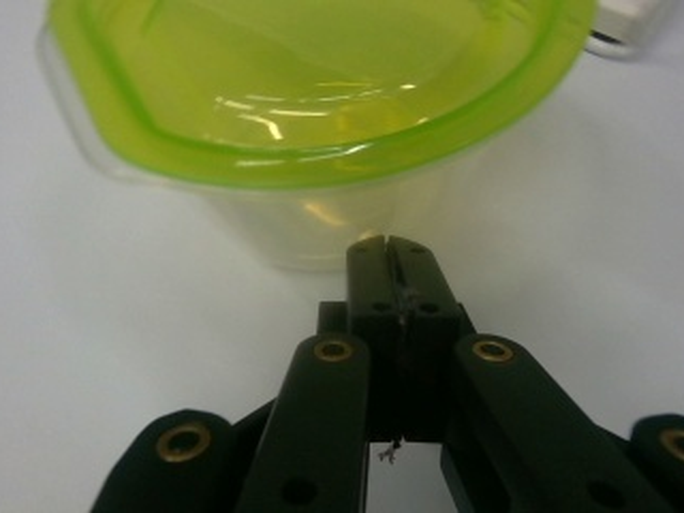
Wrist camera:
- The tub at pixel (x=315, y=97) or the spot at (x=355, y=165): which one is farther away from the camera?
- In terms of distance to the camera, between the tub at pixel (x=315, y=97) and the spot at (x=355, y=165) the larger belongs to the tub at pixel (x=315, y=97).
- Say the depth of the spot at (x=71, y=420).
- The distance between the camera and the spot at (x=71, y=420) comes out to 116 mm.
- In this image, which is closer: the spot at (x=383, y=364) or the spot at (x=18, y=272)?
- Looking at the spot at (x=383, y=364) and the spot at (x=18, y=272), what sits nearer the lens is the spot at (x=383, y=364).
- From the camera, how far is the spot at (x=650, y=379)?
- Measured from the camera, the spot at (x=650, y=379) is 114 mm away.
- The tub at pixel (x=315, y=97) and the spot at (x=678, y=221): distance?
- Going straight from the tub at pixel (x=315, y=97) to the spot at (x=678, y=221) covers 119 mm.
- I'd like the distance from the camera to the spot at (x=678, y=221).
- From where the picture was taken, the spot at (x=678, y=221) is about 134 mm away.
